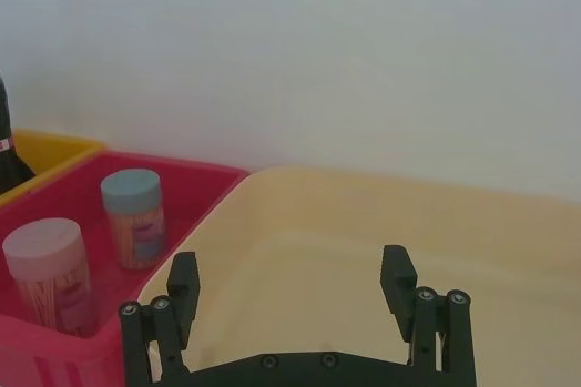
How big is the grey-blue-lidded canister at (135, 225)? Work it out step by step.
Actual size: about 8.7 cm
Edges: (129, 170), (140, 268)
Size in the image = sqrt((140 - 129)^2 + (268 - 170)^2) = 99 px
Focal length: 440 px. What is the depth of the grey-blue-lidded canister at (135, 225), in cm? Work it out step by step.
Depth = focal length * actual size / size in the image = 440 * 8.7 / 99 = 38.7 cm
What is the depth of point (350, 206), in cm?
40.7
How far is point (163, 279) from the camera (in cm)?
27.2
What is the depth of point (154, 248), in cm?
38.6
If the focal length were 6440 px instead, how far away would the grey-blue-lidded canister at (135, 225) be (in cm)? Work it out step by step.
Depth = focal length * actual size / size in the image = 6440 * 8.7 / 99 = 565.9 cm
